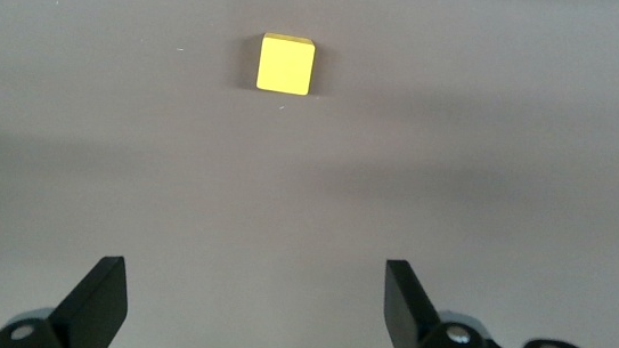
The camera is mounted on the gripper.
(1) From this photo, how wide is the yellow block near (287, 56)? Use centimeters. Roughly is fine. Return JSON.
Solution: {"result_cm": 5}
